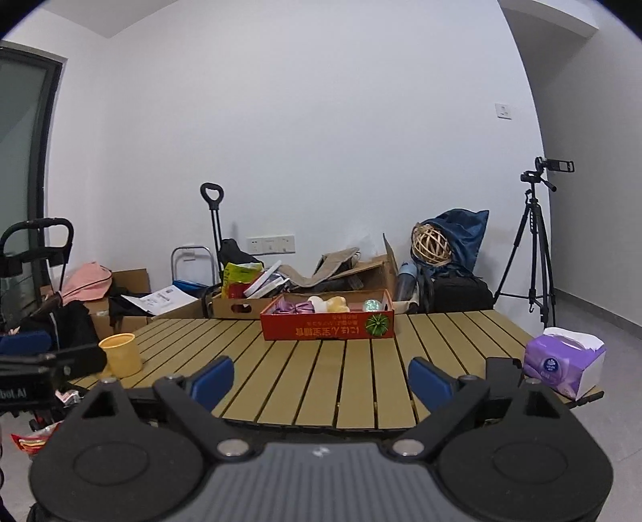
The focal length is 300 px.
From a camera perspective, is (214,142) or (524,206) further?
(214,142)

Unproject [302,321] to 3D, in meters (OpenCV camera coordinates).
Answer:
(-0.048, 0.075, 0.724)

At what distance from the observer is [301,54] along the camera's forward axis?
1262 mm

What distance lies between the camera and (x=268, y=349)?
27.23 inches

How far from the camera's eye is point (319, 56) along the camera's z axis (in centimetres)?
125.2

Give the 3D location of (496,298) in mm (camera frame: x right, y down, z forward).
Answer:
(799, 36, 1206)

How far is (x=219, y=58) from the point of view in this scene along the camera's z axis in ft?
4.291

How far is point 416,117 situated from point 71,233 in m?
1.707

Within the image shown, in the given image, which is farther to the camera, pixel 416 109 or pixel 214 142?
pixel 214 142

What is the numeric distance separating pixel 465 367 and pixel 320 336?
35.3 centimetres

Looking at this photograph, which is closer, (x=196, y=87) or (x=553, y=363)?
(x=553, y=363)

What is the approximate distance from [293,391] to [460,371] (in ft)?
1.024

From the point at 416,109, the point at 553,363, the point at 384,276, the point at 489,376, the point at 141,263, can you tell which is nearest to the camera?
the point at 553,363

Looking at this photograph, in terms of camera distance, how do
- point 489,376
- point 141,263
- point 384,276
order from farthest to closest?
point 141,263, point 384,276, point 489,376

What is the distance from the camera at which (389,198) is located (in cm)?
137.2

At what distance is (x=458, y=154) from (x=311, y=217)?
32.20 inches

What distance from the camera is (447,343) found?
63.6cm

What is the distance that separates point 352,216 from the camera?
4.654 feet

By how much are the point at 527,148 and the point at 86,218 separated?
2874 mm

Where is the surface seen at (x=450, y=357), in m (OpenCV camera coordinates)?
(0.264, 0.138, 0.566)

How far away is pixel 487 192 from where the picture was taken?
1.279 meters

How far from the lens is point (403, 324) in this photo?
31.23 inches

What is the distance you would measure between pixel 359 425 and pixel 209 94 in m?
1.803
